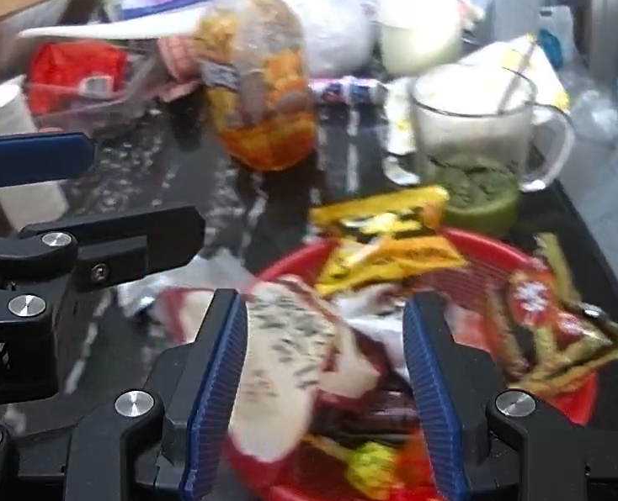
The white packet at [285, 352] — depth? -> 204 mm.
Need to know if the basket at [576, 394] is further from the camera than the surface at [164, 68]. Reply YES or NO. -> NO.
Need the farther of the surface at [66, 292] and the surface at [101, 319] from the camera. -> The surface at [101, 319].
What's the as-the-crow-flies distance from the white packet at [285, 352] to the basket at [576, 394]? -> 123 mm.
camera to the surface at [9, 309] distance pls -> 79 mm.
